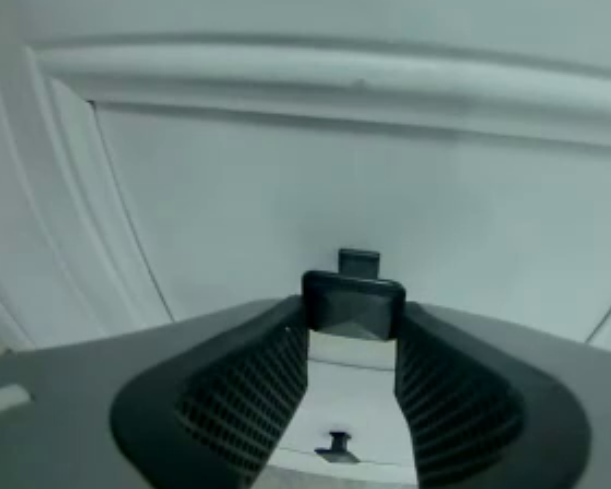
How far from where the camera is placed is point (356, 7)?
7.9 cm

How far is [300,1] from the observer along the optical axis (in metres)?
0.082

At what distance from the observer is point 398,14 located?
7.8 cm

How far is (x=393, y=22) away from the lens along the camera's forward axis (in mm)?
80

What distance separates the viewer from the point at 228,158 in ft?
0.439

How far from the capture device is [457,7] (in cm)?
7.2
